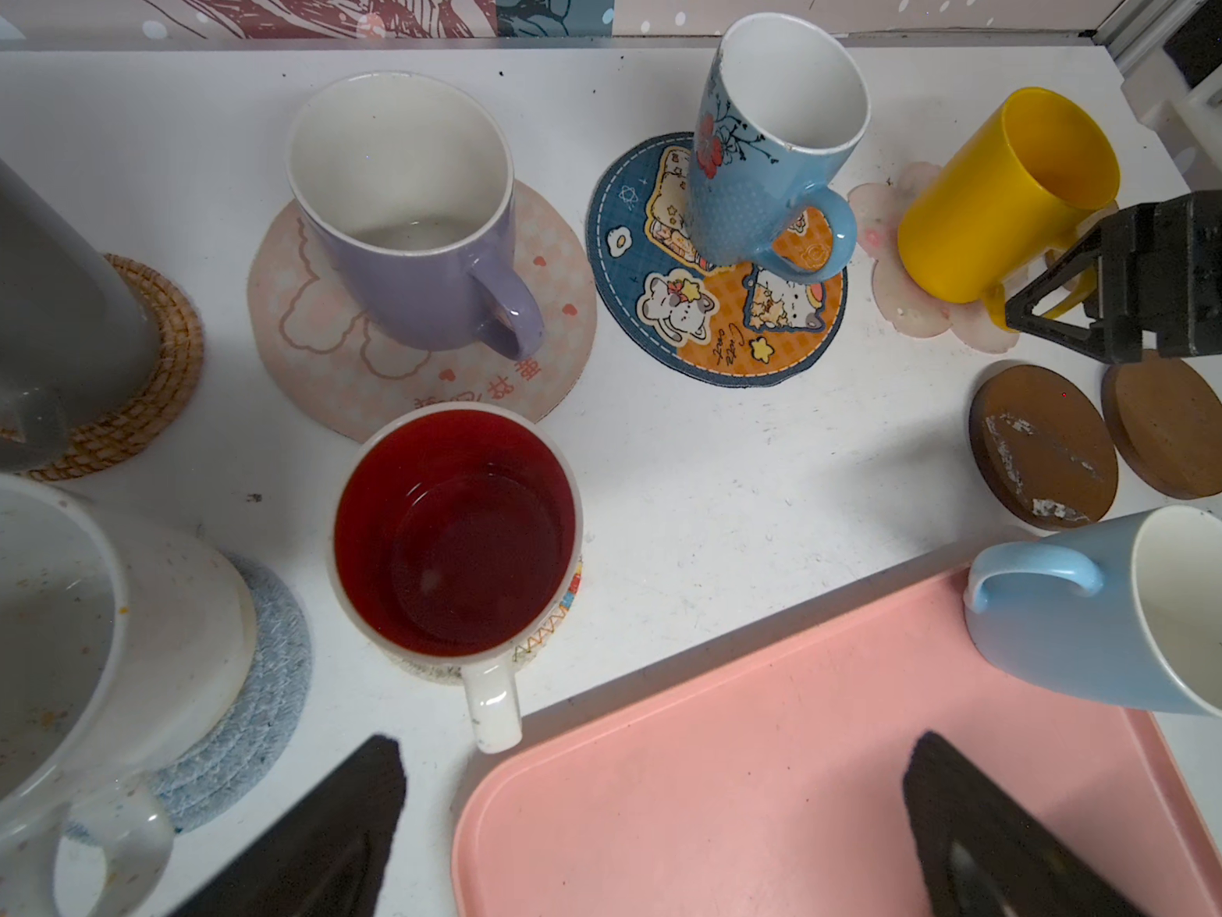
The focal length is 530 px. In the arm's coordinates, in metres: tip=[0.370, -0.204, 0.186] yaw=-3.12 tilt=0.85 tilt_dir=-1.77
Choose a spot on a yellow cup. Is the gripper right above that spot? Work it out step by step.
Yellow cup: pixel (989, 183)
Going straight down, the gripper lands at: (563, 697)
Offset right in the image ≈ 0.218 m
Offset up in the image ≈ 0.254 m
Image right, in the arm's axes = (cos(yaw), sin(yaw)) = (cos(-3.12), sin(-3.12)) = (-1.000, -0.022)
Image up, in the arm's axes = (-sin(yaw), cos(yaw)) = (0.022, -1.000)
Move = offset right × image right + offset up × image up = 0.218 × (-1.000, -0.022) + 0.254 × (0.022, -1.000) = (-0.212, -0.259) m
New position = tip + move = (0.370, -0.204) + (-0.212, -0.259) = (0.158, -0.463) m
Length of the move = √((-0.212)² + (-0.259)²) = 0.335 m
Lined up (within 0.02 m)? 0.335 ≥ 0.02, so no
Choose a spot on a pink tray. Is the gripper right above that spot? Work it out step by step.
Pink tray: pixel (713, 811)
Going straight down, the gripper lands at: (563, 697)
Offset right in the image ≈ 0.073 m
Offset up in the image ≈ -0.048 m
Image right, in the arm's axes = (cos(yaw), sin(yaw)) = (cos(-3.12), sin(-3.12)) = (-1.000, -0.022)
Image up, in the arm's axes = (-sin(yaw), cos(yaw)) = (0.022, -1.000)
Move = offset right × image right + offset up × image up = 0.073 × (-1.000, -0.022) + (-0.048) × (0.022, -1.000) = (-0.074, 0.046) m
New position = tip + move = (0.370, -0.204) + (-0.074, 0.046) = (0.296, -0.158) m
Length of the move = √((-0.074)² + 0.046²) = 0.087 m
Lined up (within 0.02 m)? 0.087 ≥ 0.02, so no
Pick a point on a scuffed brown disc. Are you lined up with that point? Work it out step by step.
Scuffed brown disc: pixel (1041, 443)
Going straight down, the gripper lands at: (563, 697)
Offset right in the image ≈ 0.306 m
Offset up in the image ≈ 0.143 m
Image right, in the arm's axes = (cos(yaw), sin(yaw)) = (cos(-3.12), sin(-3.12)) = (-1.000, -0.022)
Image up, in the arm's axes = (-sin(yaw), cos(yaw)) = (0.022, -1.000)
Move = offset right × image right + offset up × image up = 0.306 × (-1.000, -0.022) + 0.143 × (0.022, -1.000) = (-0.303, -0.150) m
New position = tip + move = (0.370, -0.204) + (-0.303, -0.150) = (0.067, -0.354) m
Length of the move = √((-0.303)² + (-0.150)²) = 0.338 m
Lined up (within 0.02 m)? 0.338 ≥ 0.02, so no
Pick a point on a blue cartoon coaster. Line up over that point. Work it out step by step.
Blue cartoon coaster: pixel (734, 326)
Going straight down, the gripper lands at: (563, 697)
Offset right in the image ≈ 0.094 m
Offset up in the image ≈ 0.201 m
Image right, in the arm's axes = (cos(yaw), sin(yaw)) = (cos(-3.12), sin(-3.12)) = (-1.000, -0.022)
Image up, in the arm's axes = (-sin(yaw), cos(yaw)) = (0.022, -1.000)
Move = offset right × image right + offset up × image up = 0.094 × (-1.000, -0.022) + 0.201 × (0.022, -1.000) = (-0.090, -0.203) m
New position = tip + move = (0.370, -0.204) + (-0.090, -0.203) = (0.280, -0.407) m
Length of the move = √((-0.090)² + (-0.203)²) = 0.222 m
Lined up before the move (within 0.02 m)? 0.222 ≥ 0.02, so no
